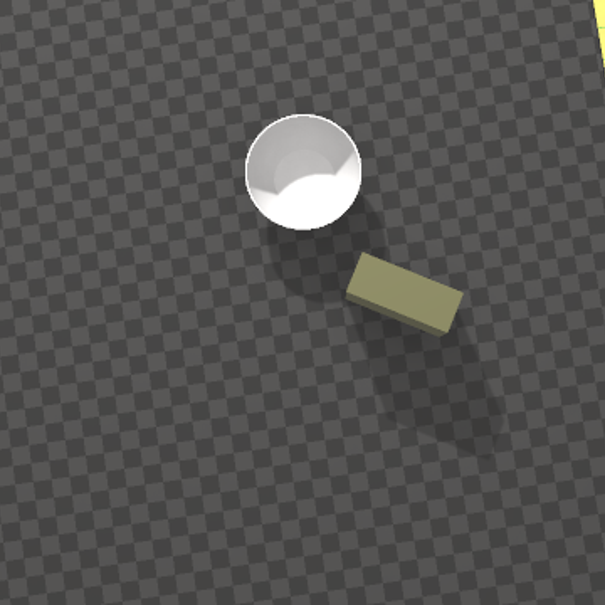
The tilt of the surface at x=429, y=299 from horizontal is 0 degrees.
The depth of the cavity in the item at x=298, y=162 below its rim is 0.030 m.
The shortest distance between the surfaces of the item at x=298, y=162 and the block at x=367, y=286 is 0.033 m.
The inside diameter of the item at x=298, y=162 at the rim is 0.084 m.
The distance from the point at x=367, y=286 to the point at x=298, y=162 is 0.126 m.
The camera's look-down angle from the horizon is 85 degrees.
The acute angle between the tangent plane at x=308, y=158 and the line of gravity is 88 degrees.
